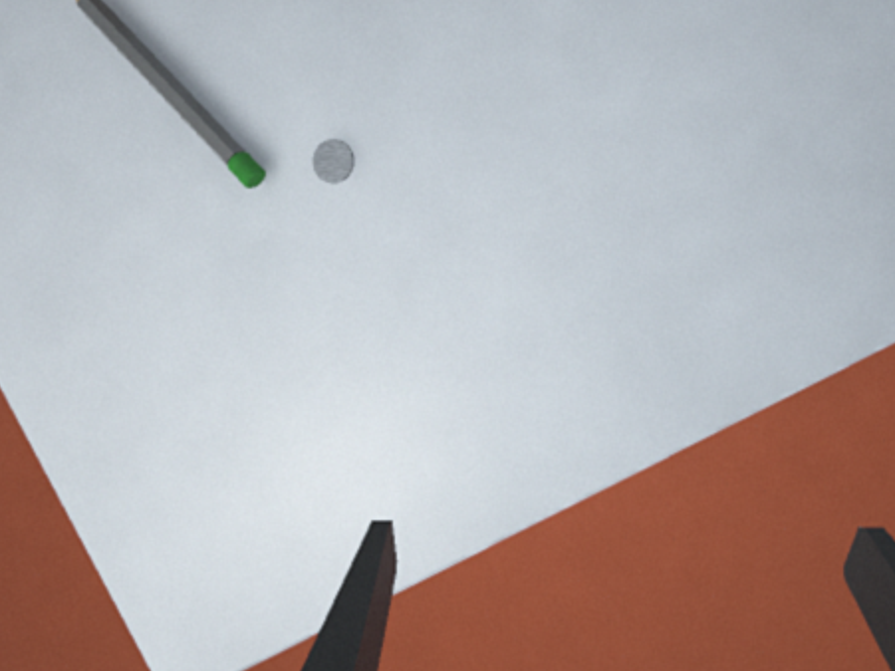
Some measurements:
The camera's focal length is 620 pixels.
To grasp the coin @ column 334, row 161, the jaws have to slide left.
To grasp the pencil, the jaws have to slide left.
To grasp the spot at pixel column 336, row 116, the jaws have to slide left.
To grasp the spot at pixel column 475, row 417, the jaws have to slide left.
